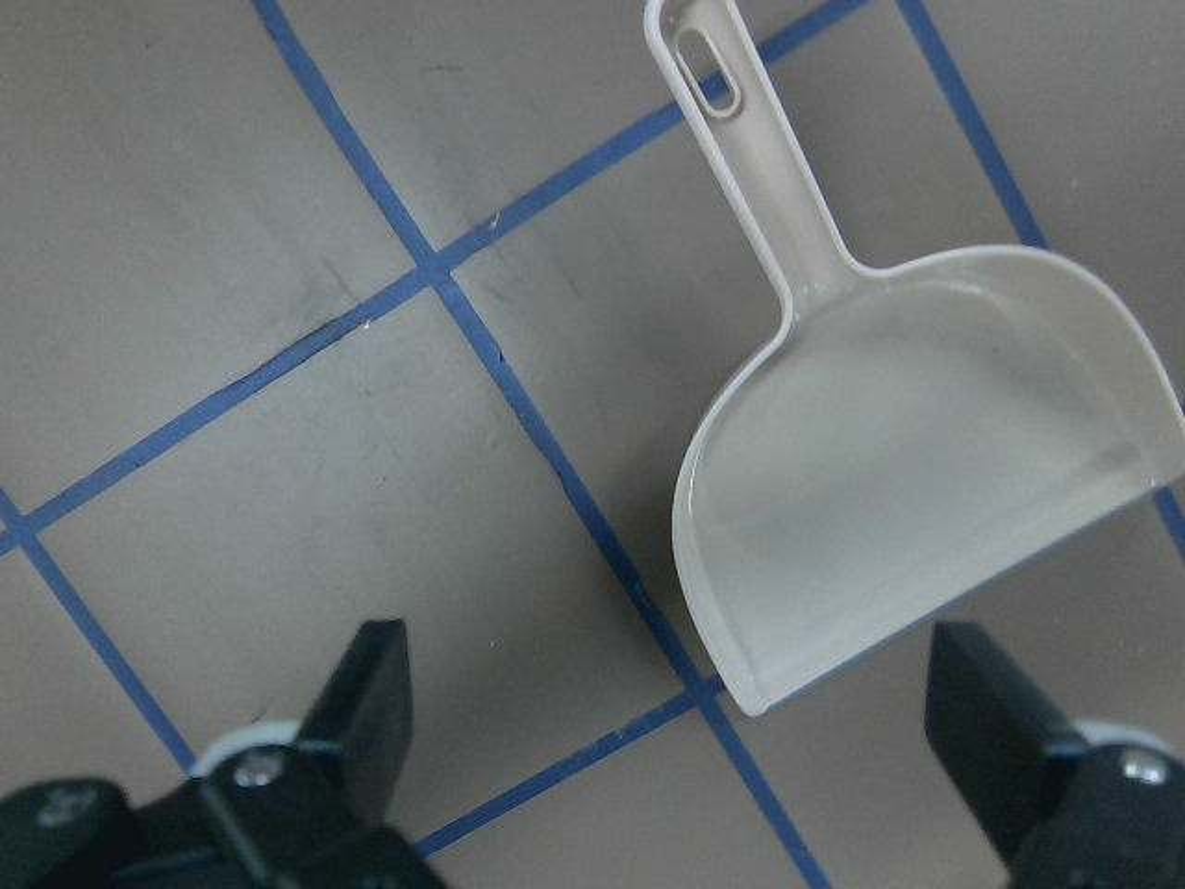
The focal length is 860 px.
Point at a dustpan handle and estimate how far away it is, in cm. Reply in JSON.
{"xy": [737, 121], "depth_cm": 38.8}
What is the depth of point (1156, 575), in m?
0.42
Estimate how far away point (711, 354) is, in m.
0.40
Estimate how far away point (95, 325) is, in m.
0.39
